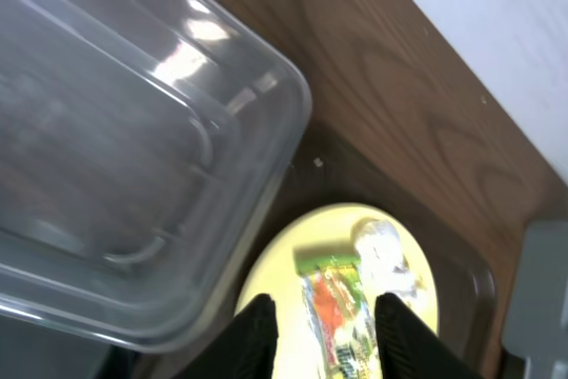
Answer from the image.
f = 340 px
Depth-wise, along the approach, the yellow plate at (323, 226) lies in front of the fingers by 0.153 m.
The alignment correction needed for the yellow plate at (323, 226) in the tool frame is 0.001 m to the right and 0.069 m down.
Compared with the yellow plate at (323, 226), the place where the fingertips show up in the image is lower.
